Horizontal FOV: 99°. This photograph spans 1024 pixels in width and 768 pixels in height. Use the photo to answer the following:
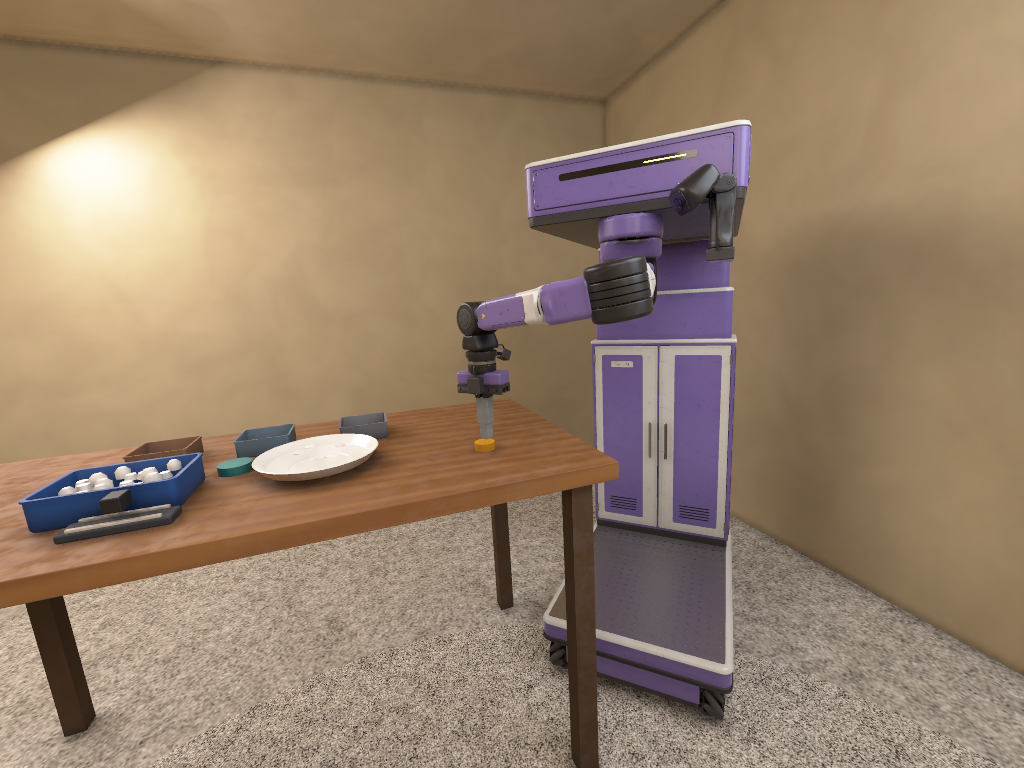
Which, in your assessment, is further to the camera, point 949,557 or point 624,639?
point 949,557

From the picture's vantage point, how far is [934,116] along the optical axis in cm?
128.1

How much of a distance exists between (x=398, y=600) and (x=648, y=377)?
128.9cm

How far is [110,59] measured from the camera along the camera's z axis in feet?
6.588

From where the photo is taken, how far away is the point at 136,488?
775mm

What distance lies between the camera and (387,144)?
2441mm

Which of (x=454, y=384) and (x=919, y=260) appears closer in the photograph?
(x=919, y=260)

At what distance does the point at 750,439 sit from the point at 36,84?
3.601 metres

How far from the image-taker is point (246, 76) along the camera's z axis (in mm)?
2184

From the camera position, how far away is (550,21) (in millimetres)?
1980

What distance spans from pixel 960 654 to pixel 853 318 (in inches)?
42.74

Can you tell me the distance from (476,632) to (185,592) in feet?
4.223

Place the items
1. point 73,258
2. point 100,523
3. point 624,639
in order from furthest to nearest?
point 73,258
point 624,639
point 100,523

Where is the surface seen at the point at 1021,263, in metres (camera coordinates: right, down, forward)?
(1.341, -0.317, 1.148)

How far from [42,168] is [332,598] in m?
2.340

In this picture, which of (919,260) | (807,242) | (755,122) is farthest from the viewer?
(755,122)

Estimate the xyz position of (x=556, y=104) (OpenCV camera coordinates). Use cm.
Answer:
(27.7, -174.2, 271.9)

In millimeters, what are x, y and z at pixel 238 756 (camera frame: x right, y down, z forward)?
(-712, 969, 1135)

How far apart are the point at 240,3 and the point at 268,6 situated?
0.335 feet

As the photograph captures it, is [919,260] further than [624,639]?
Yes

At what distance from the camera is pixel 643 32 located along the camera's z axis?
210.3cm

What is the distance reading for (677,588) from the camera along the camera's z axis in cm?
139.8

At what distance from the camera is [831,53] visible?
152.3cm
